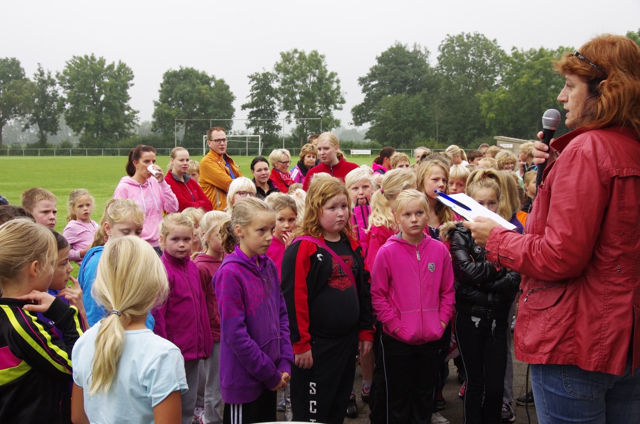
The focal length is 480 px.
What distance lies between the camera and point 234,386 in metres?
2.85

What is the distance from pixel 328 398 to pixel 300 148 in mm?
47151

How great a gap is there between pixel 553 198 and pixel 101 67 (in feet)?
279

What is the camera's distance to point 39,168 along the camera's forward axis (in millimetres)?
33500

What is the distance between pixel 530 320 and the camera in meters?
2.08

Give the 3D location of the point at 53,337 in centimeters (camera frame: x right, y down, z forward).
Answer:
(-124, 58, 222)

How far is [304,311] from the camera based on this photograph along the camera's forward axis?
3.26m

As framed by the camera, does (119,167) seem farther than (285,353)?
Yes

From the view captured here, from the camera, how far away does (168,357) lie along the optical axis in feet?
6.35

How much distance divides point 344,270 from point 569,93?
185cm

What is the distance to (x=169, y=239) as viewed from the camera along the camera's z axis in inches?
137

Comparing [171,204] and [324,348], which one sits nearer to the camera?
[324,348]

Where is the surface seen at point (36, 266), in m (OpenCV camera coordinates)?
(-1.33, 0.26, 2.25)

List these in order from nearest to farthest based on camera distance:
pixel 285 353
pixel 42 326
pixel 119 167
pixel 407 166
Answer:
pixel 42 326
pixel 285 353
pixel 407 166
pixel 119 167

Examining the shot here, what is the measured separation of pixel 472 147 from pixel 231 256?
192 feet

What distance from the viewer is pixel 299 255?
331 centimetres

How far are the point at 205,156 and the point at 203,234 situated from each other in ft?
12.7

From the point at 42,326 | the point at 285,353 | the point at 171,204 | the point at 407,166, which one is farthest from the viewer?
the point at 407,166

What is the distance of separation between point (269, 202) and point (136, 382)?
93.6 inches

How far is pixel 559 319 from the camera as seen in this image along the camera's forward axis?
1971mm

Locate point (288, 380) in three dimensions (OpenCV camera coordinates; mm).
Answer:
(-200, 1068, 3029)

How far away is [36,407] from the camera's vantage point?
220 centimetres

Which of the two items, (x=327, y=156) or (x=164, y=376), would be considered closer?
(x=164, y=376)
